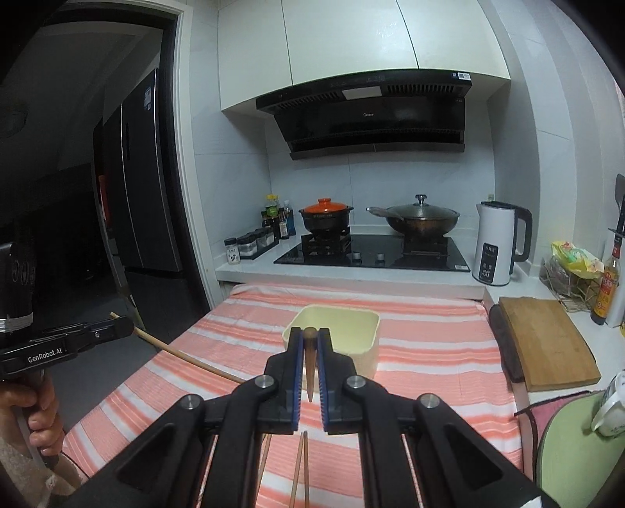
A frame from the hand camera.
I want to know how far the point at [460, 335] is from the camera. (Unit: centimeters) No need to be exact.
It's 49 centimeters away.
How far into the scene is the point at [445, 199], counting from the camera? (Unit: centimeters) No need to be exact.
103 centimeters.
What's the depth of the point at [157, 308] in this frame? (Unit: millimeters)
Looks like 1280 millimeters.
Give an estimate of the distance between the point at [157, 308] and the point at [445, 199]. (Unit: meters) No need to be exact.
It's about 1.77 meters.
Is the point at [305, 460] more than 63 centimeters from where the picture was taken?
no
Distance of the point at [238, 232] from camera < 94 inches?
yes
